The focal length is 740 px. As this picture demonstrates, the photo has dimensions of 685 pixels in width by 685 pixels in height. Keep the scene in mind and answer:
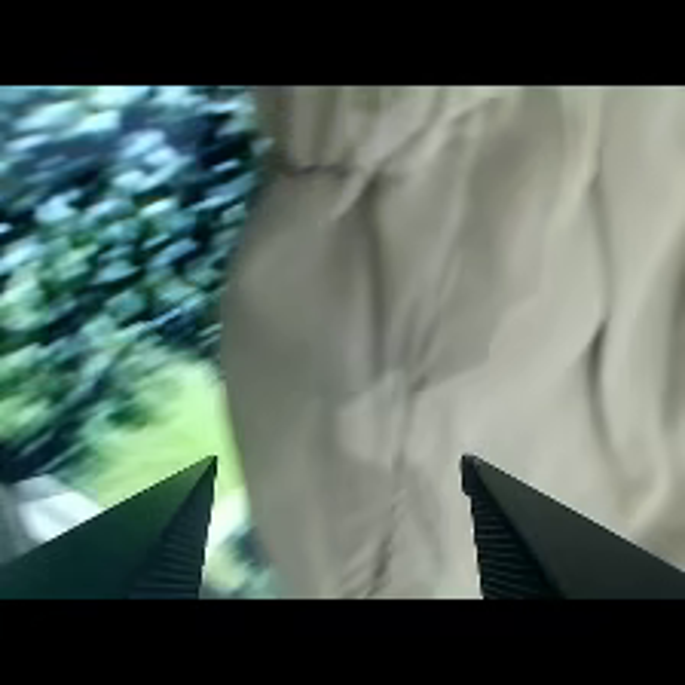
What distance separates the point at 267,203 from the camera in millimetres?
214
